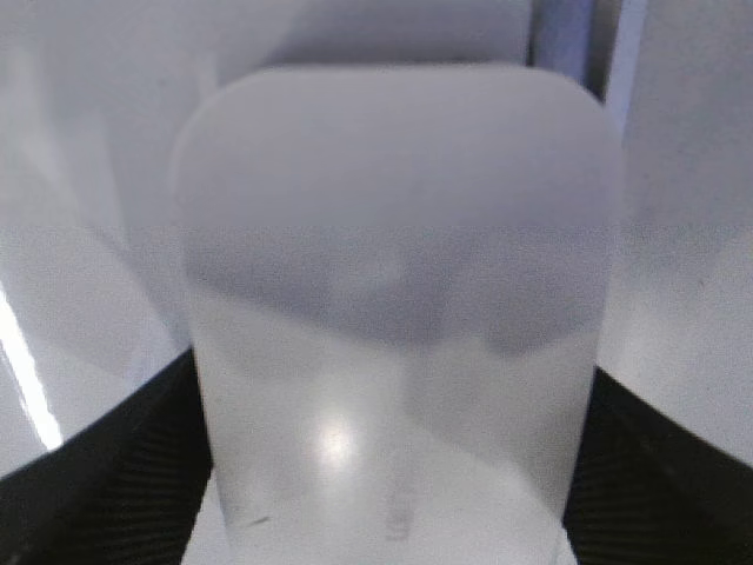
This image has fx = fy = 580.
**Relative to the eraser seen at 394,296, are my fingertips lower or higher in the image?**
Lower.

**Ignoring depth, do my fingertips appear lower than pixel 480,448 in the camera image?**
No.

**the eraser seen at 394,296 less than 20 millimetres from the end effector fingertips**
No.

